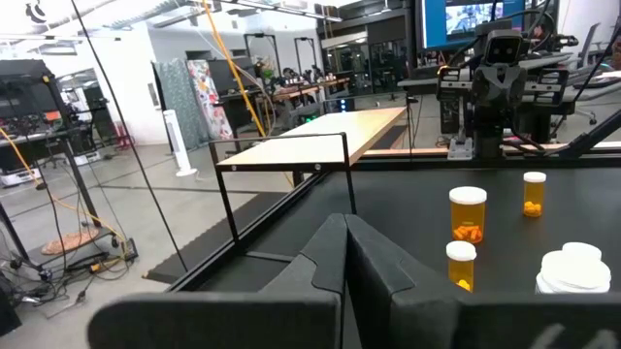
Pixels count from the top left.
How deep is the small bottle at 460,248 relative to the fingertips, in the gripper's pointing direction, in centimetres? 17.6 cm
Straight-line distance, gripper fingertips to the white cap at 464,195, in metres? 0.361 m
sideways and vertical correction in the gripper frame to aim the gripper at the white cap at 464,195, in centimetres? right 18.9 cm, down 10.8 cm
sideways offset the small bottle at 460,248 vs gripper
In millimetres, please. right 137 mm
